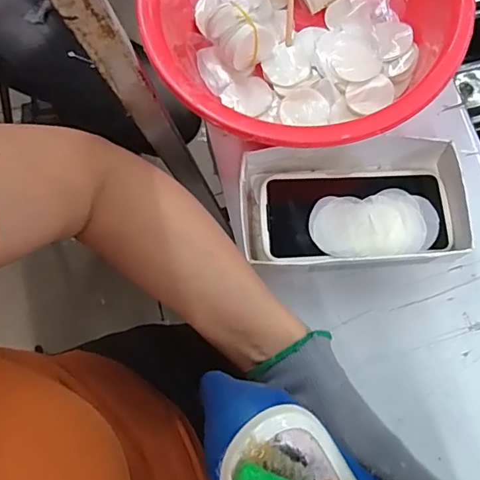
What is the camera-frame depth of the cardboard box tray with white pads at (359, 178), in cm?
44.6
